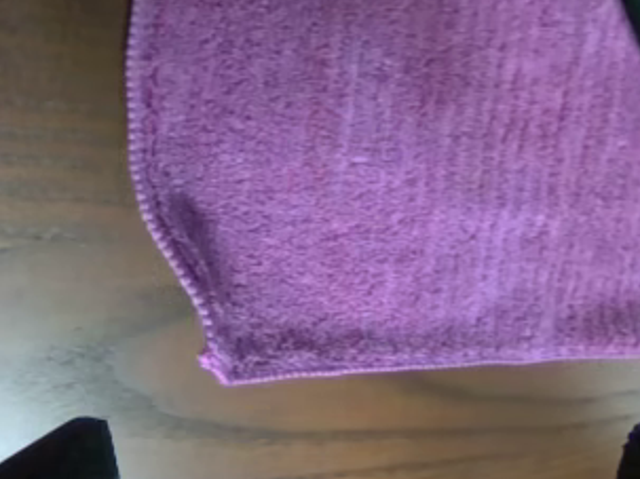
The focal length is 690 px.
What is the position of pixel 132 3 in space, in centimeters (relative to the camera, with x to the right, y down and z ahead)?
(-5.1, -6.5, 18.9)

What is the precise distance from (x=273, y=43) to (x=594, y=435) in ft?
0.71

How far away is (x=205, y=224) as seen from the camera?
0.688ft

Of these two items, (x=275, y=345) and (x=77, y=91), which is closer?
(x=77, y=91)

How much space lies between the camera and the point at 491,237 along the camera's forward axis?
0.25 meters

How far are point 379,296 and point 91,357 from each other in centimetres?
9.4

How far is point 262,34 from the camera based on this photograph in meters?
0.20

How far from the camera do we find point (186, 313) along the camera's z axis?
0.702 feet

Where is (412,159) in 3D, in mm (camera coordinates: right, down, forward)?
(32, -27, 232)

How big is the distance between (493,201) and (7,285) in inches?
6.35

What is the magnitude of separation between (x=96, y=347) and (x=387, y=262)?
0.10 metres

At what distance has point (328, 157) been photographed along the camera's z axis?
220 millimetres

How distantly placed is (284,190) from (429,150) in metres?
0.05

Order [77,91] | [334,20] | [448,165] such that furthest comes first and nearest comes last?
[448,165] → [334,20] → [77,91]

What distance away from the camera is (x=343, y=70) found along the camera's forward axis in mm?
216

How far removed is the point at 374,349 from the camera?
0.24 m

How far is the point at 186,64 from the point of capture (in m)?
0.20

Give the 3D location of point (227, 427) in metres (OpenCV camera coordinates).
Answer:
(-0.030, 0.061, 0.227)

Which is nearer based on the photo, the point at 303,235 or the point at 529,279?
the point at 303,235

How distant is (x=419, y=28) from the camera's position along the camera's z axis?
8.78 inches

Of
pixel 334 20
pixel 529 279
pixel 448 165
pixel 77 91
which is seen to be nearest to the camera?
pixel 77 91

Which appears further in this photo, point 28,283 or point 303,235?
point 303,235

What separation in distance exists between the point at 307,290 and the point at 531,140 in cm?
10.1
